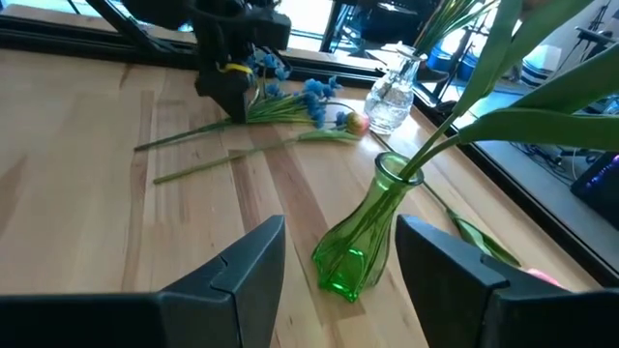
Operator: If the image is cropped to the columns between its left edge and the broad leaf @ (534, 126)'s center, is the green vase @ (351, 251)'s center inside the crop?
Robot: Yes
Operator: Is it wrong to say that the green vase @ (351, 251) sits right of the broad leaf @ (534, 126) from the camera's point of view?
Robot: Yes
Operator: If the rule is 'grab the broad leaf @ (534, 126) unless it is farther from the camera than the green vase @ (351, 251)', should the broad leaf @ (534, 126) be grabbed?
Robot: Yes
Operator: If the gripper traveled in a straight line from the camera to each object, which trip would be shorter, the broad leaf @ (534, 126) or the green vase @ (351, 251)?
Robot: The broad leaf
